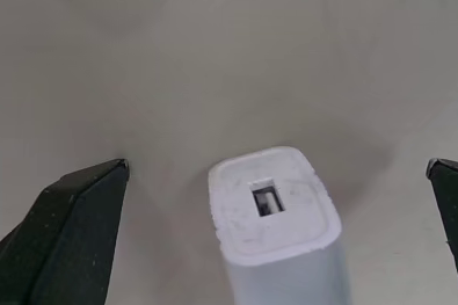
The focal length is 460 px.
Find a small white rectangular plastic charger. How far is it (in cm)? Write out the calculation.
Location: (278, 260)
Edge pixels: (235, 300), (345, 269)
Size in pixels = √((345 - 235)² + (300 - 269)²) = 114 px
Real size ≈ 2.2 cm
Depth = focal length × real size / size in pixels = 460 × 2.2 / 114 = 8.9 cm
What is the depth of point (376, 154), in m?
0.111
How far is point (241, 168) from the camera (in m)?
0.104
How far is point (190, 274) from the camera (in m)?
0.117
